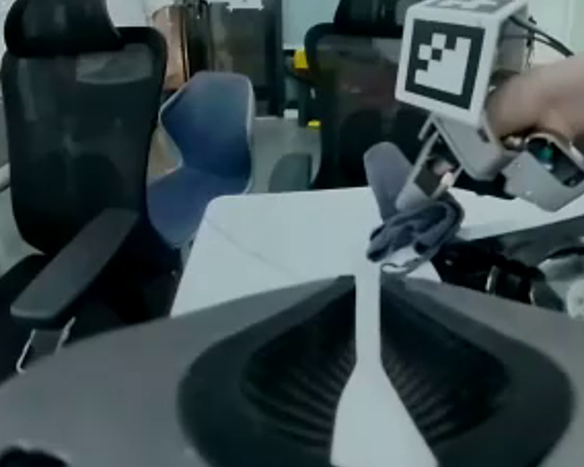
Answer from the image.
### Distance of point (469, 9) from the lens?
13 cm

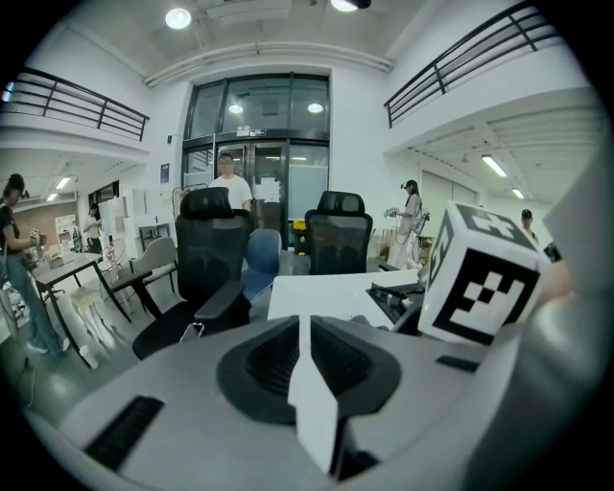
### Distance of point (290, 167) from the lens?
300 cm

